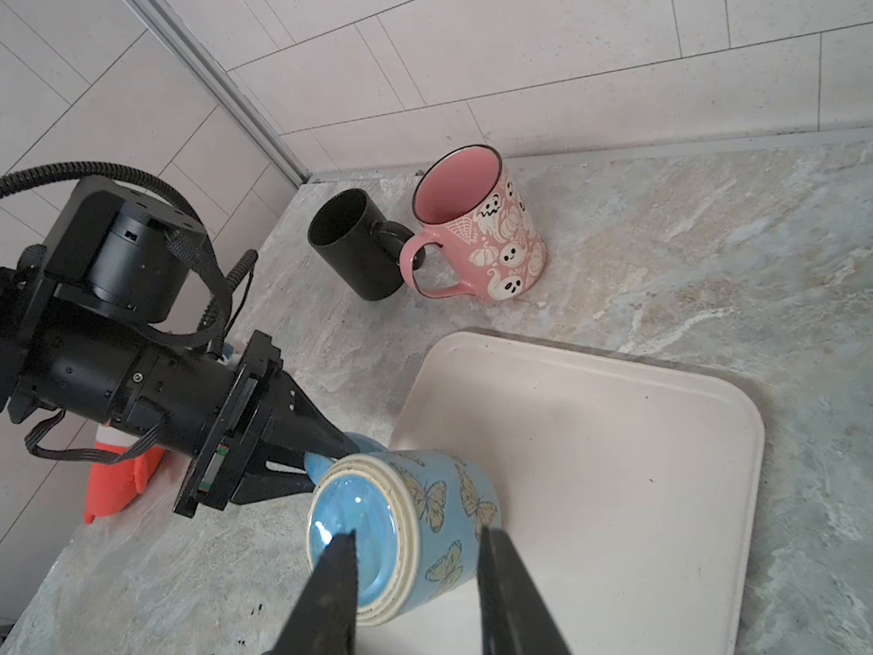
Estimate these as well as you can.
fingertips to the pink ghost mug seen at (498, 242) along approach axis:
13 inches.
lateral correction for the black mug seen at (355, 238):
3 inches left.
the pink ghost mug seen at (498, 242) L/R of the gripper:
Right.
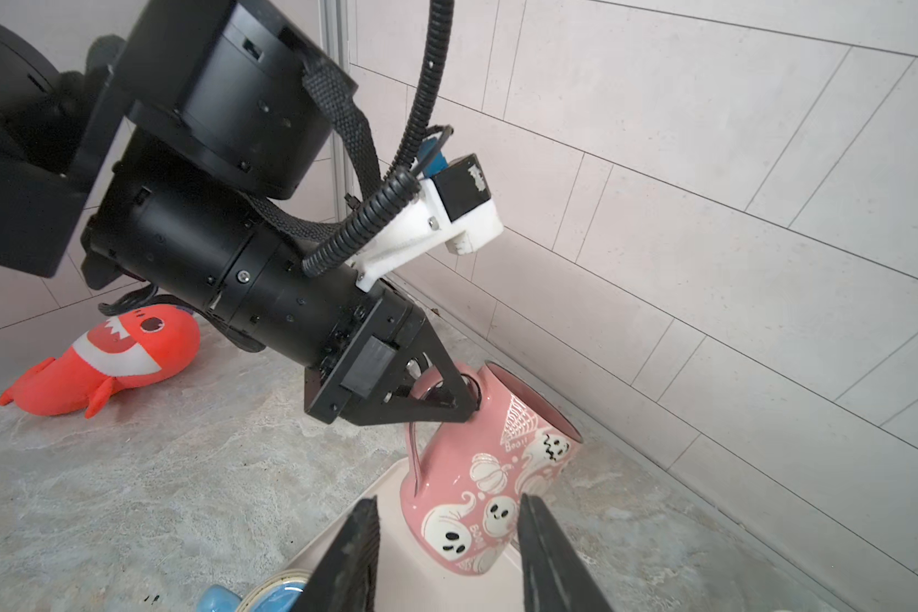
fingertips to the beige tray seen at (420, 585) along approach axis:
6 inches.
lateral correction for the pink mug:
1 inch right.
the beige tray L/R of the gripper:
Left.
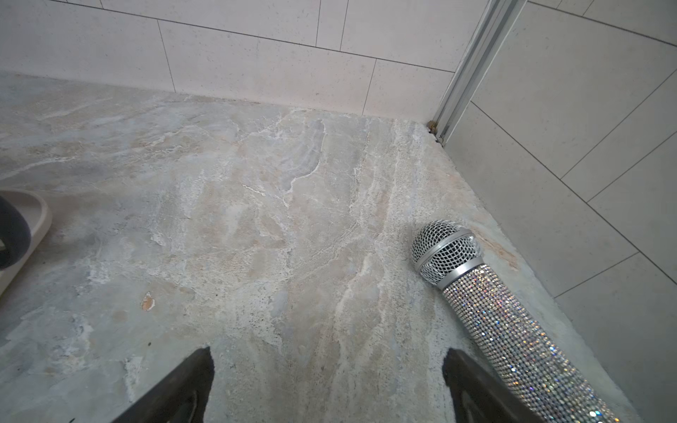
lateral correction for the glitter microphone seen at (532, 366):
5 inches right.
